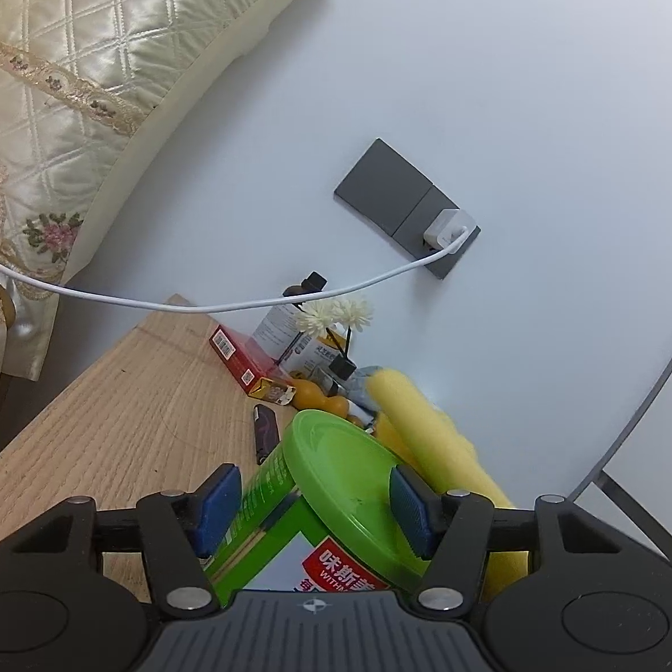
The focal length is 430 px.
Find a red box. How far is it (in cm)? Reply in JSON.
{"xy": [240, 354], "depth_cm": 37.8}
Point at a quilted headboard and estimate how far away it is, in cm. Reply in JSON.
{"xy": [34, 107], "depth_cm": 25.8}
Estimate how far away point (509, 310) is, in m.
0.516
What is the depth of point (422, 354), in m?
0.527
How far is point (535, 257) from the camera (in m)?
0.494
